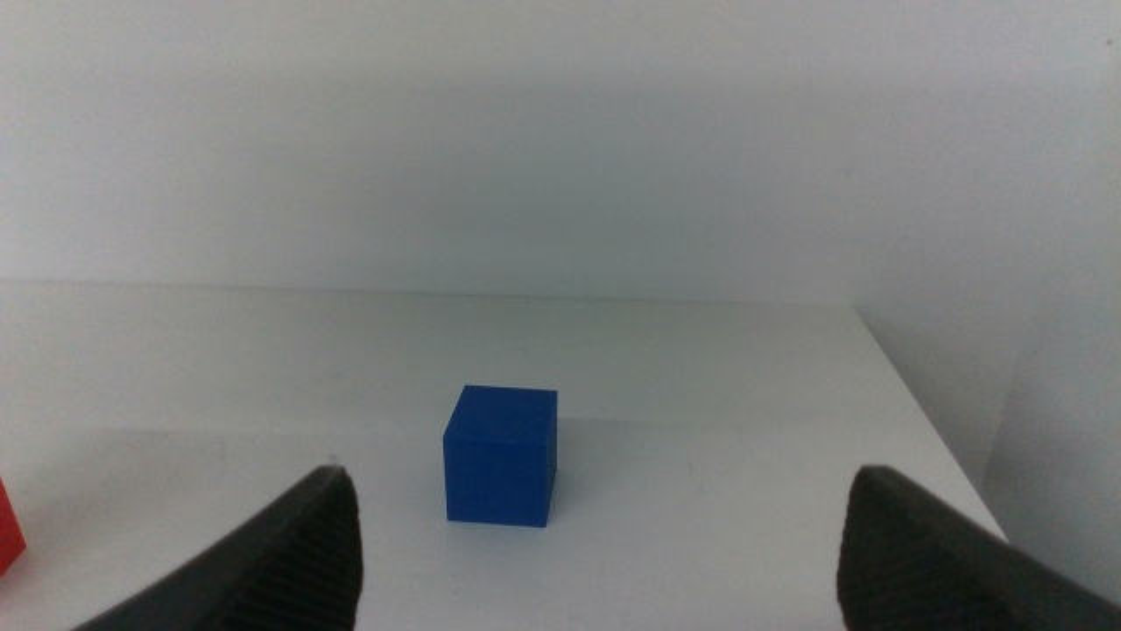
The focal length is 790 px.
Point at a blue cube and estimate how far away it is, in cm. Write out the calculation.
Pixel: (500, 458)
Endpoints: (495, 523), (503, 388)
Span in the image = sqrt((503 - 495)**2 + (523 - 388)**2) = 135 px
Actual span ~ 6.8 cm
Depth = focal length * actual span / span in the image = 790 * 6.8 / 135 = 39.8 cm
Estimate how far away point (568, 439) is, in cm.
47.1
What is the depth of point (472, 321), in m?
0.616
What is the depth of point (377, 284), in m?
0.664
